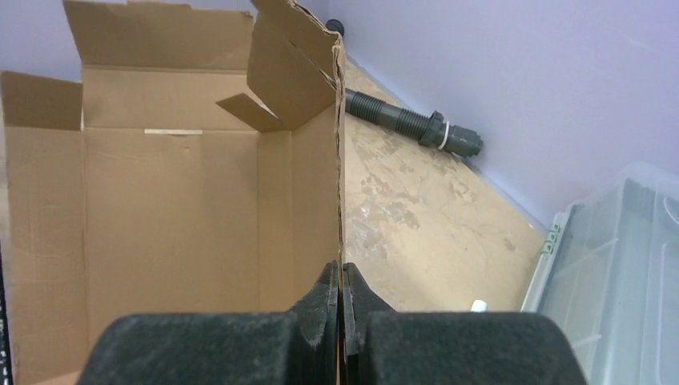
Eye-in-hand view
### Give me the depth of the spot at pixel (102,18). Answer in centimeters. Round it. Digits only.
32

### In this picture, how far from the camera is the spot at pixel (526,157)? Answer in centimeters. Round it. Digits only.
60

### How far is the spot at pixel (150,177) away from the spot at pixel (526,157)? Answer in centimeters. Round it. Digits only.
57

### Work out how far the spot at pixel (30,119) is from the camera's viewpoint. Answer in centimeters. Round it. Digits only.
32

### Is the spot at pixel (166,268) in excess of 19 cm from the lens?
yep

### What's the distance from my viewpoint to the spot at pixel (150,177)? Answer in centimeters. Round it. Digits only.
36

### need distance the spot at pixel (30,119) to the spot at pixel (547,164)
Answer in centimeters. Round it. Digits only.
68

